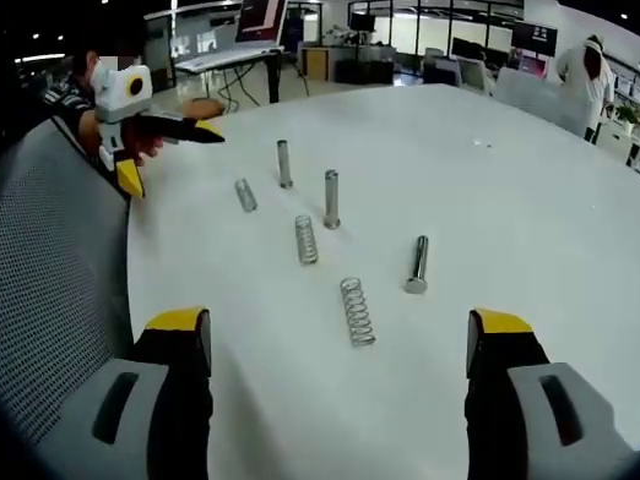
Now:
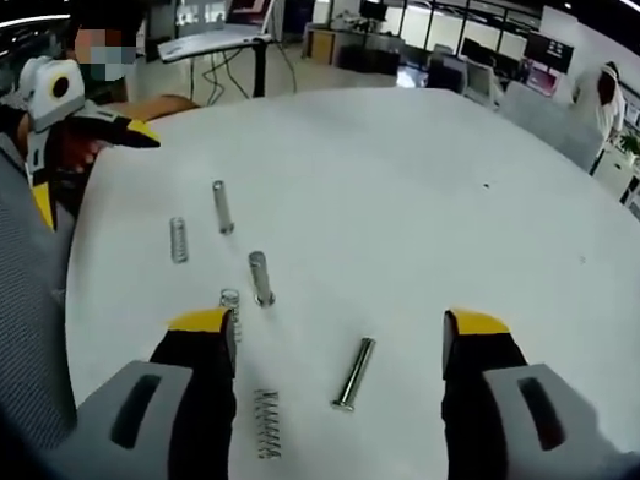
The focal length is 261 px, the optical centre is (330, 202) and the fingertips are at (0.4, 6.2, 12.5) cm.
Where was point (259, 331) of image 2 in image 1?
[329, 248]
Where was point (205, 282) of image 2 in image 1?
[272, 224]
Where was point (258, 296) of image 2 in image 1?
[325, 222]
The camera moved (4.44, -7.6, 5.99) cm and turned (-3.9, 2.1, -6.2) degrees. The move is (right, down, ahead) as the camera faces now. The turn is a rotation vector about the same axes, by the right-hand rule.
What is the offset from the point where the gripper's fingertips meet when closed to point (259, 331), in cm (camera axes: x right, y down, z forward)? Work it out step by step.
Same point in image 1: (329, 248)
Lens distortion: too large to triangulate
Estimated depth ≈ 17.7 cm
Right of the camera ≈ -5.4 cm
Down from the camera ≈ 9.9 cm
From the fingertips = (right, down, depth) - fingertips = (-5.4, 9.9, 17.7) - (0.4, 6.2, 12.5) = (-5.8, 3.7, 5.2) cm
Between the fingers? no
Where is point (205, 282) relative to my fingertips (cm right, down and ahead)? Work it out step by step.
Same point in image 1: (272, 224)
Lens distortion: too large to triangulate
Estimated depth ≈ 20.4 cm
Right of the camera ≈ -11.0 cm
Down from the camera ≈ 7.1 cm
From the fingertips = (right, down, depth) - fingertips = (-11.0, 7.1, 20.4) - (0.4, 6.2, 12.5) = (-11.4, 0.9, 7.9) cm
Between the fingers? no
